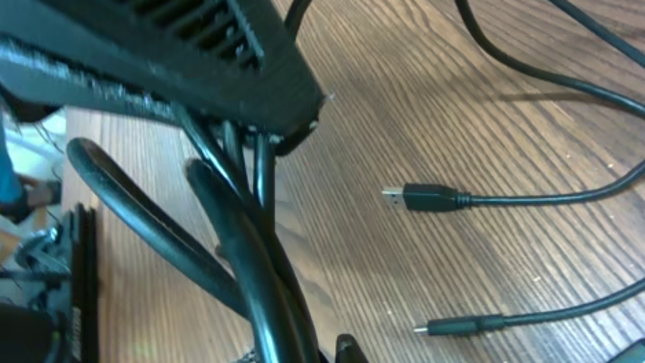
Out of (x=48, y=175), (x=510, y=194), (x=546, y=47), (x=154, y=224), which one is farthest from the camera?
(x=48, y=175)

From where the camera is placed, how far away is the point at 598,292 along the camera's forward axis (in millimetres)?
190

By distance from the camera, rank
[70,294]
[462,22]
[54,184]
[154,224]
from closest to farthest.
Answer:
[154,224], [462,22], [70,294], [54,184]

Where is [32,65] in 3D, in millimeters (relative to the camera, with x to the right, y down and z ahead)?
(-67, -27, 104)

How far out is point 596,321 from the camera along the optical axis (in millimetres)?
186

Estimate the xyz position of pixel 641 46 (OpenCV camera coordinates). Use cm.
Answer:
(16.6, -7.0, 22.9)

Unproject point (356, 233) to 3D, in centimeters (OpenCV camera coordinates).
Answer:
(2.1, 3.2, 27.4)

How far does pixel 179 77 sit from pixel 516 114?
8.32 inches

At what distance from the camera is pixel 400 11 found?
13.56 inches

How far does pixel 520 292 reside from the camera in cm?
20.8

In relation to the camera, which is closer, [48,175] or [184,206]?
[184,206]

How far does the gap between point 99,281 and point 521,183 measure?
362 millimetres

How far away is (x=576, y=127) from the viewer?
9.01 inches

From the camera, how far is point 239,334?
28.8cm

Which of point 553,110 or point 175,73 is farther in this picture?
point 553,110

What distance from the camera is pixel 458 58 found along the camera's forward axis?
292 millimetres

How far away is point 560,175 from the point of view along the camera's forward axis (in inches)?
8.75

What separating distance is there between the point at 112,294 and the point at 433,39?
0.333m

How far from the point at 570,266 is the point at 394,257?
0.292ft

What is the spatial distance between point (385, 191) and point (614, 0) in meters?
0.167

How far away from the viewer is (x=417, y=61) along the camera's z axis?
0.310 meters

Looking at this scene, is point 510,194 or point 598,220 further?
point 510,194

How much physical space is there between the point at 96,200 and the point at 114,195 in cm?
43.0
